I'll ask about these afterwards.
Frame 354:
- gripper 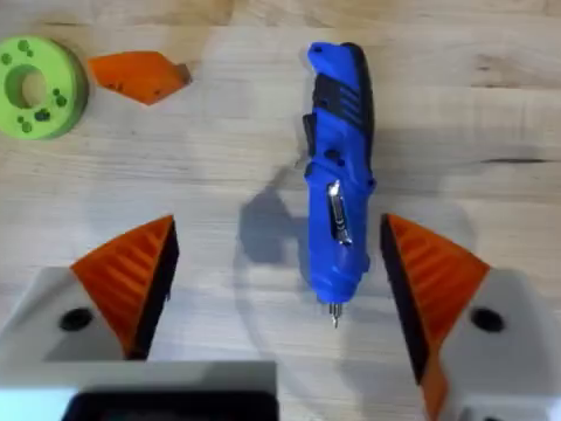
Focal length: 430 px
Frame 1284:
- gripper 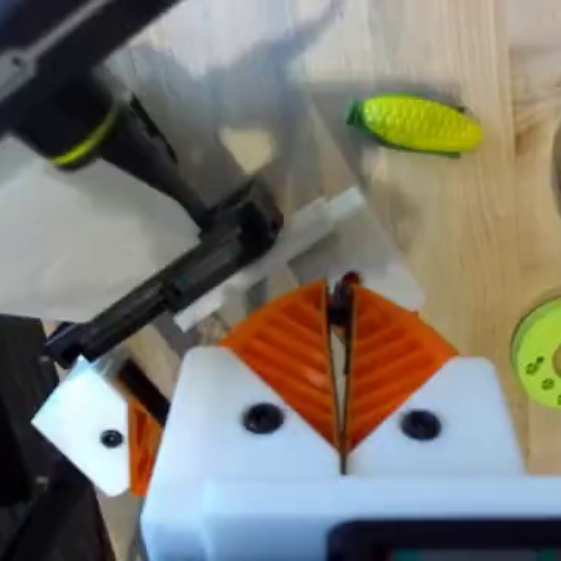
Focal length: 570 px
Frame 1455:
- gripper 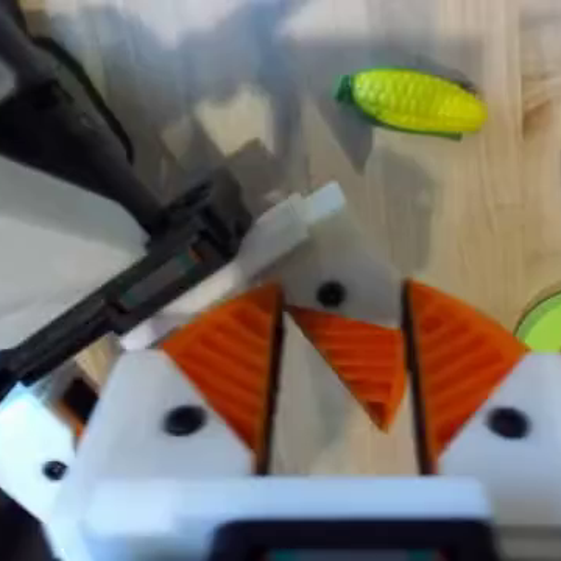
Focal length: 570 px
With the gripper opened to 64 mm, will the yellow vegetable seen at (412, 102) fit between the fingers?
yes

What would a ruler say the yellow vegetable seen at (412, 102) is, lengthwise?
90 mm

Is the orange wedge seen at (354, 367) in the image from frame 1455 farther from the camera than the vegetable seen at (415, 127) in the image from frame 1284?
no

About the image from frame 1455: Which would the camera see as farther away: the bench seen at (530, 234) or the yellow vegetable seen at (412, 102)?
the bench

